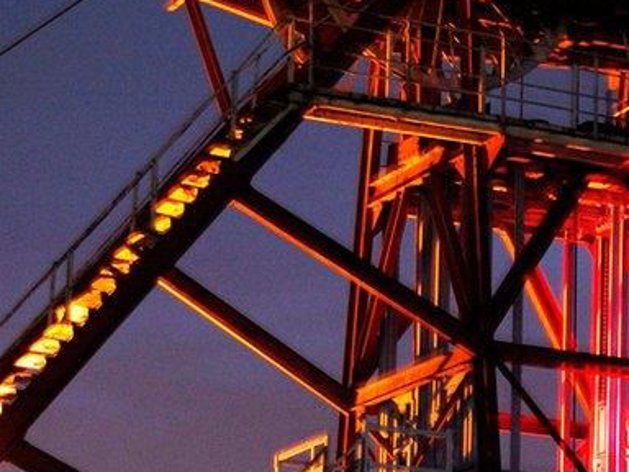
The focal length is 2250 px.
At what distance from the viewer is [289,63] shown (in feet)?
104

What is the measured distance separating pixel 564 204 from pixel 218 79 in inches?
222

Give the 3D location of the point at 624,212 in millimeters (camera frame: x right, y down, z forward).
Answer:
(5083, -390, 36816)

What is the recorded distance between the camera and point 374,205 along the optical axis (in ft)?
120

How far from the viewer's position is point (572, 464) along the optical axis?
35344 mm

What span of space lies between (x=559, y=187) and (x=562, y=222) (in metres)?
0.85

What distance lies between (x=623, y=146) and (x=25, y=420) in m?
9.99

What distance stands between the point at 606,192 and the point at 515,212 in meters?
1.61

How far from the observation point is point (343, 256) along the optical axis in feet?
104

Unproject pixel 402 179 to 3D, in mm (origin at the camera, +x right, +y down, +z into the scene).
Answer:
(1382, -891, 35537)

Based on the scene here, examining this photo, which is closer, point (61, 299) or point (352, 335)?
point (61, 299)

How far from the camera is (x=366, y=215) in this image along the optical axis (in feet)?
121

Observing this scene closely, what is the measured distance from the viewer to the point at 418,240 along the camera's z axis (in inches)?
1441

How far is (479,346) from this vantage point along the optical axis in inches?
1257

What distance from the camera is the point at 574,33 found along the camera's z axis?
34931 millimetres

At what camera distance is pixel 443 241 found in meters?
33.4

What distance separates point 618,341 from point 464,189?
492 cm

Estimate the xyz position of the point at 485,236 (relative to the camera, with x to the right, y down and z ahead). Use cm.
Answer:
(248, 1, 3255)

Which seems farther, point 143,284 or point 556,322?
point 556,322

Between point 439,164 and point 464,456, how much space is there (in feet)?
14.8
